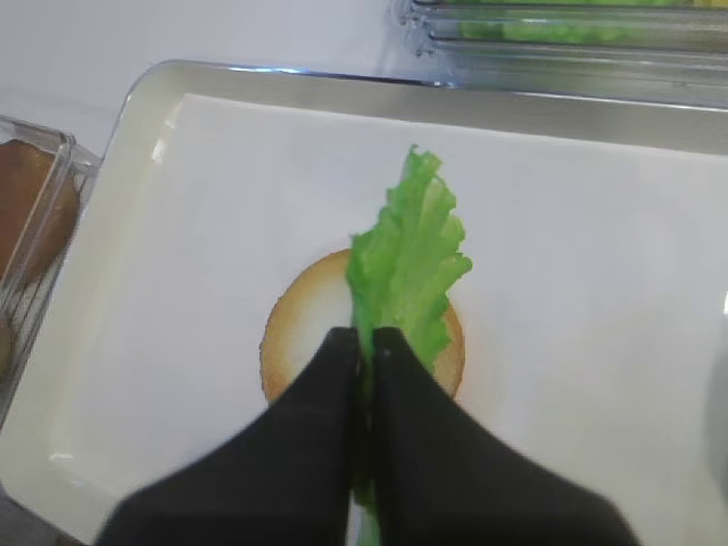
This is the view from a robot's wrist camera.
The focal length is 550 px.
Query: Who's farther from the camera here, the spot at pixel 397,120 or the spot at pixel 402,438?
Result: The spot at pixel 397,120.
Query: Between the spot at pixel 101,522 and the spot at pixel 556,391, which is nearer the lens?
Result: The spot at pixel 556,391.
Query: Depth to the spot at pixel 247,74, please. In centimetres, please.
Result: Approx. 31.0 cm.
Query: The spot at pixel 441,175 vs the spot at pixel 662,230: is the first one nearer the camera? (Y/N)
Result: N.
